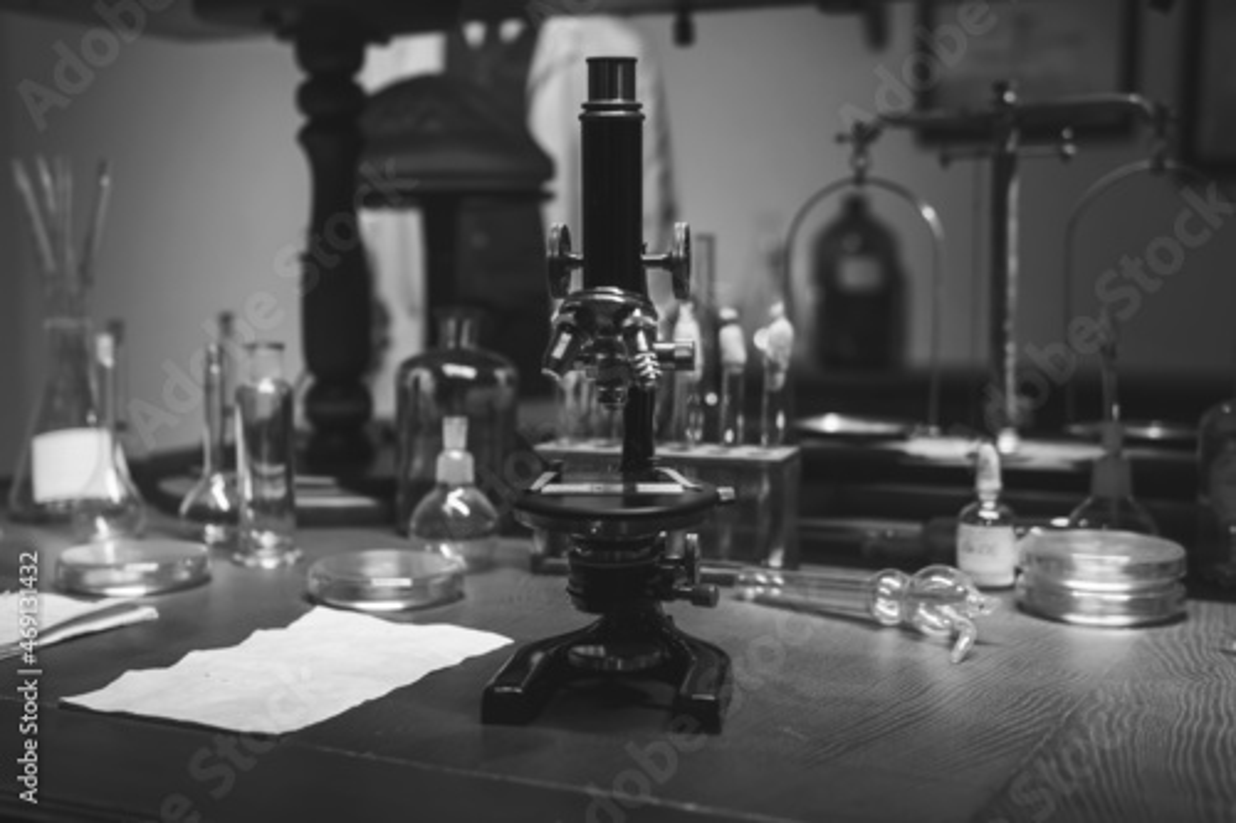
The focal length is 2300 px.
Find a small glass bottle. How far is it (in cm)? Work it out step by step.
Location: (265, 463)
Edge pixels: (265, 344), (268, 567)
Span in pixels = √((268 - 265)² + (567 - 344)²) = 223 px
Real span ≈ 14.0 cm
Depth = focal length × real span / span in pixels = 2300 × 14.0 / 223 = 144.4 cm
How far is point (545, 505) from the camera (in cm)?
111.2
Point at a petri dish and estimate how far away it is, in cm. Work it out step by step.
Location: (1101, 559)
Edge pixels: (1019, 552), (1182, 564)
Span in pixels = √((1182 - 1019)² + (564 - 552)²) = 163 px
Real span ≈ 9.3 cm
Depth = focal length × real span / span in pixels = 2300 × 9.3 / 163 = 131.2 cm
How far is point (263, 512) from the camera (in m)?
1.447
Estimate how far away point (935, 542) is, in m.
1.437
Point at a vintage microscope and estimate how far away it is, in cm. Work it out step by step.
Location: (636, 488)
Edge pixels: (611, 58), (621, 671)
Span in pixels = √((621 - 611)² + (671 - 58)²) = 613 px
Real span ≈ 30.5 cm
Depth = focal length × real span / span in pixels = 2300 × 30.5 / 613 = 114.4 cm
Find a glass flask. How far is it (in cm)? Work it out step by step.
Location: (63, 418)
Edge pixels: (50, 520), (77, 290)
Span in pixels = √((77 - 50)² + (520 - 290)²) = 232 px
Real span ≈ 15.5 cm
Depth = focal length × real span / span in pixels = 2300 × 15.5 / 232 = 153.7 cm
